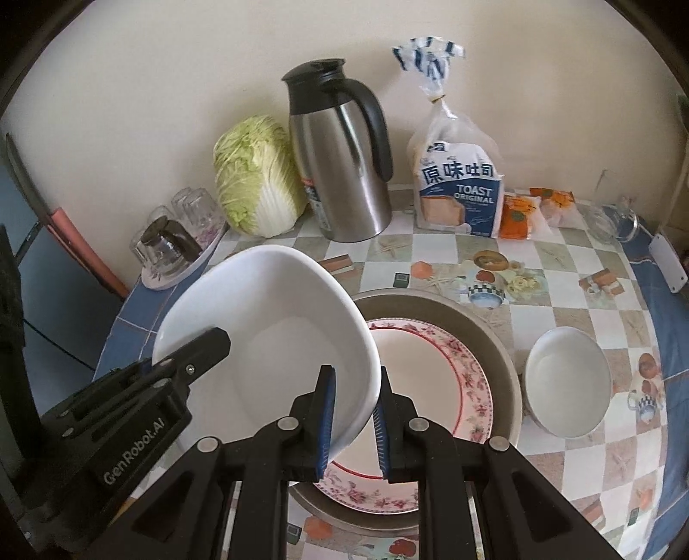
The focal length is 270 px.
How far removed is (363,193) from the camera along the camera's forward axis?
1.152 feet

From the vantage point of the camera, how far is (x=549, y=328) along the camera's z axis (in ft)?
0.858

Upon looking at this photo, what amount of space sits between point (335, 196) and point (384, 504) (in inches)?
14.35

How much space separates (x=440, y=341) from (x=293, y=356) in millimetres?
151

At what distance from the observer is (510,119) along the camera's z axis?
0.302m

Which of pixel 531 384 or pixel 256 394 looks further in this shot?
pixel 531 384

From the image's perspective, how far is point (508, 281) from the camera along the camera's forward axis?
1.017 ft

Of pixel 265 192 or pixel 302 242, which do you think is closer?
pixel 265 192

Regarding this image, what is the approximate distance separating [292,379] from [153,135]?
0.689m

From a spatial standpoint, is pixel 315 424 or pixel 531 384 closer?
pixel 315 424

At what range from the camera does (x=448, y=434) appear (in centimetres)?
7.0

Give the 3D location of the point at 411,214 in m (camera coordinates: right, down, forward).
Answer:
(0.105, -0.151, 0.423)

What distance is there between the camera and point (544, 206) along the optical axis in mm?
332

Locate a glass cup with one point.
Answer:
[612, 220]

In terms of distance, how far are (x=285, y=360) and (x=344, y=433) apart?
6.8cm

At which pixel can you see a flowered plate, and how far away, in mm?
(435, 379), 234 mm

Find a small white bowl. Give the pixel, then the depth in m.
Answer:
(569, 379), 0.201 m

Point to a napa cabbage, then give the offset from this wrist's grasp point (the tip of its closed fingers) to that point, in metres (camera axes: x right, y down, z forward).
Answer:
(254, 181), offset (-0.140, -0.215, 0.211)

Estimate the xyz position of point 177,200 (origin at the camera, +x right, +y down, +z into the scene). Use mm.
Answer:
(-418, -249, 509)

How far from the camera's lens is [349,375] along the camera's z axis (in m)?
0.122

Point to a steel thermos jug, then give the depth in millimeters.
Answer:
(345,164), 313 millimeters

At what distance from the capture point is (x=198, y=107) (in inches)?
14.39

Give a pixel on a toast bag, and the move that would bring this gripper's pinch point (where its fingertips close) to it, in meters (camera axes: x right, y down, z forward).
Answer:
[461,181], offset (0.143, -0.193, 0.164)
